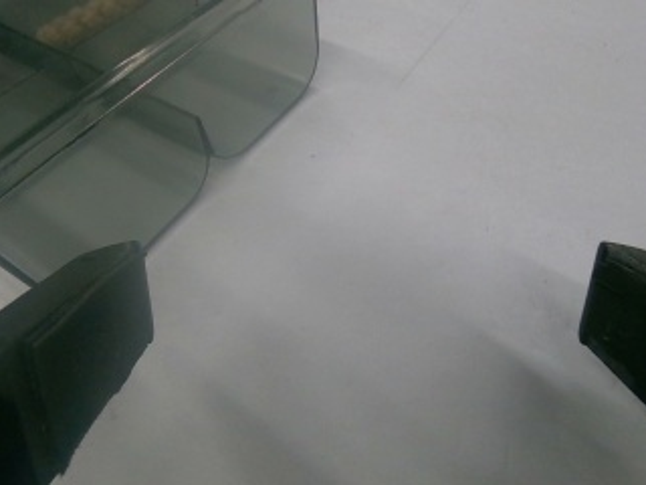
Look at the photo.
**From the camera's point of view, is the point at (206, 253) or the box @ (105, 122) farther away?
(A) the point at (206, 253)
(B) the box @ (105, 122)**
(A) the point at (206, 253)

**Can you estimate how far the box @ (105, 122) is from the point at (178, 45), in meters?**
0.027 meters

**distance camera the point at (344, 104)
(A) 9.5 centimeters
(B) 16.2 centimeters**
(B) 16.2 centimeters

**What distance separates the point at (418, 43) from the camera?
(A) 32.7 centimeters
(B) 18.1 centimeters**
(B) 18.1 centimeters

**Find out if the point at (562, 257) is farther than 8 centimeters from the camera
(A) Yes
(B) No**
(A) Yes

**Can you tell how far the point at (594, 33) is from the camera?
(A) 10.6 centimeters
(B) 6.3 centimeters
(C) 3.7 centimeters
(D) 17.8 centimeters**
(D) 17.8 centimeters

